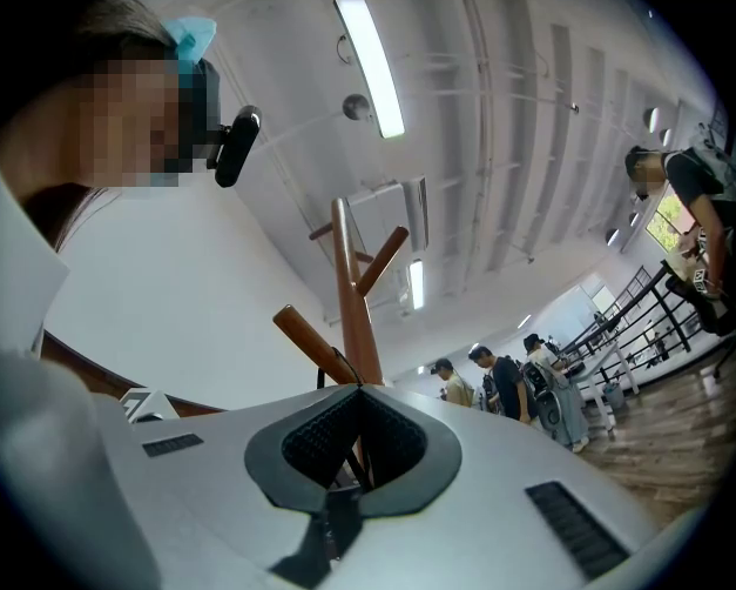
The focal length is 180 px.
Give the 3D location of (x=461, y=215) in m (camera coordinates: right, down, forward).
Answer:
(1.469, -1.241, 2.452)

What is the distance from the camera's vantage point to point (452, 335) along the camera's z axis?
12.057 feet

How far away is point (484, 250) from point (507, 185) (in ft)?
4.490

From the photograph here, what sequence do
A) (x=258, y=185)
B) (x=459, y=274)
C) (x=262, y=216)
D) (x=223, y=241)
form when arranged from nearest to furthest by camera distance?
(x=223, y=241) → (x=258, y=185) → (x=262, y=216) → (x=459, y=274)

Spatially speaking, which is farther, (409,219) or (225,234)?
(409,219)

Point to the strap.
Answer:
(345,458)

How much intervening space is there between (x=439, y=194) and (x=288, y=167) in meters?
1.886

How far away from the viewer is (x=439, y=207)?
2.273m

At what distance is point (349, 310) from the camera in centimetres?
18.3

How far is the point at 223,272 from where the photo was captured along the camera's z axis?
3.330ft

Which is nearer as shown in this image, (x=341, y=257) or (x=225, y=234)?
(x=341, y=257)

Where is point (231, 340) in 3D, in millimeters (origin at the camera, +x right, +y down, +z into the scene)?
(-843, 280, 922)

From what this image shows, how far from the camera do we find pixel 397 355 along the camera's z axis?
12.492 feet

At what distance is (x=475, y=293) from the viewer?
3823 mm

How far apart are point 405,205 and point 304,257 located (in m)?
1.358

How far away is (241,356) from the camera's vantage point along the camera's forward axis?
0.948 meters

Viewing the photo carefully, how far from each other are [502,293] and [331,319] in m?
3.930

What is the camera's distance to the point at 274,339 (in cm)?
135.8
